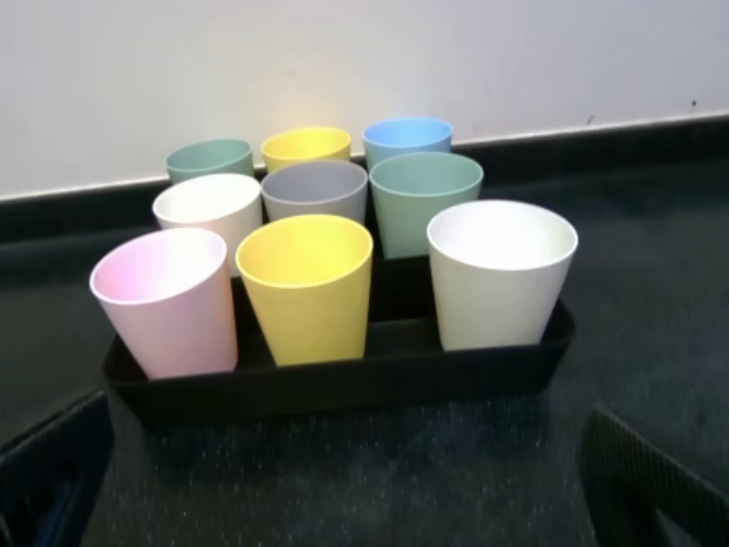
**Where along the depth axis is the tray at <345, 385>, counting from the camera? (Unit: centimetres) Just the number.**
27.5

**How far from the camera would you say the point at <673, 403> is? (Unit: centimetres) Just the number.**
28.7

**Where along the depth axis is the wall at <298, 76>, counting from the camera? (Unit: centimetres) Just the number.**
44.0

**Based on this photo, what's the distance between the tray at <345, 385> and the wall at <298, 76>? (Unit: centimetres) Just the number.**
29.5

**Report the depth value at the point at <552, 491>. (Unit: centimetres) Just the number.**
24.2

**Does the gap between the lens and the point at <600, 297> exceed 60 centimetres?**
No

